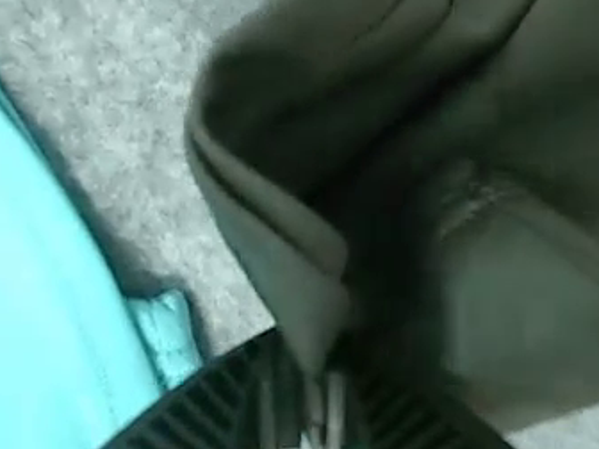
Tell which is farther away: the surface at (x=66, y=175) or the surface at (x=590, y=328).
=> the surface at (x=66, y=175)
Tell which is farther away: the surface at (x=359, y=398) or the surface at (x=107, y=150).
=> the surface at (x=107, y=150)
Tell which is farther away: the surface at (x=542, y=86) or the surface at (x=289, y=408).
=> the surface at (x=542, y=86)
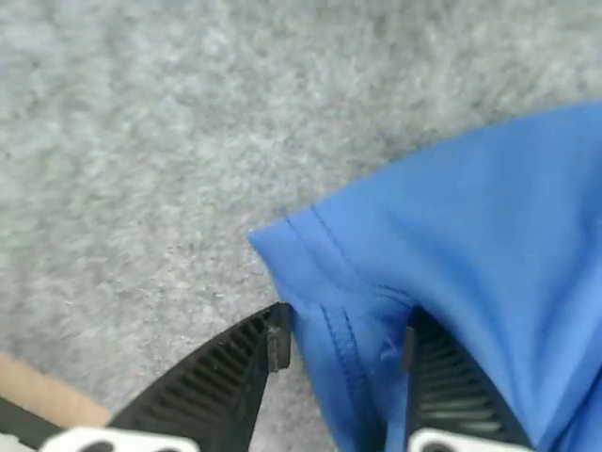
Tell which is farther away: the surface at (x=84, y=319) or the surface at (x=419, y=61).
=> the surface at (x=84, y=319)
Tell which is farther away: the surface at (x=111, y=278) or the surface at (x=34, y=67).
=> the surface at (x=111, y=278)
